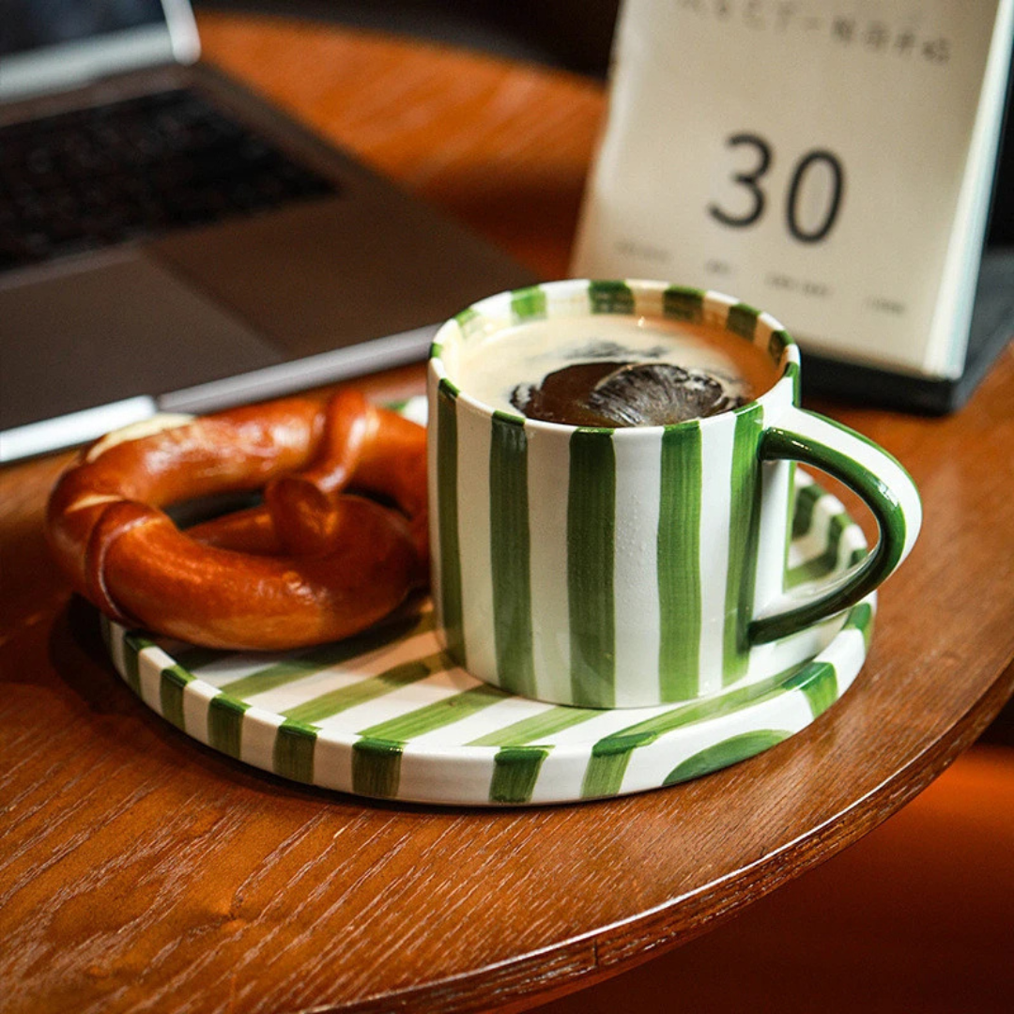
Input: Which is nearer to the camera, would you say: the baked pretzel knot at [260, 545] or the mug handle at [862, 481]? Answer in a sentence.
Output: The mug handle is nearer the lens.
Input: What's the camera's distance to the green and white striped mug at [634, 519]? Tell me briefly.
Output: Roughly 47.7 centimetres.
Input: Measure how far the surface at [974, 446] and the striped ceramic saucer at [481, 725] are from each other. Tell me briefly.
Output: About 22.2 centimetres.
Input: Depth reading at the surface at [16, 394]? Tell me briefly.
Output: Somewhere near 65.3 centimetres.
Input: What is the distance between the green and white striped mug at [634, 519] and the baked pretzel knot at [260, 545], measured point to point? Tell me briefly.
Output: Best guess: 11.6 centimetres.
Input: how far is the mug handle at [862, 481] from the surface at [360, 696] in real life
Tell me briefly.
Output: 13.3 centimetres or so.
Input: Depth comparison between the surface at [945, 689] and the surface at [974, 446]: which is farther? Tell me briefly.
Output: Probably the surface at [974, 446].
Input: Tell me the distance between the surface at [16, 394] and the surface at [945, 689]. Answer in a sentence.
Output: My estimate is 30.7 centimetres.
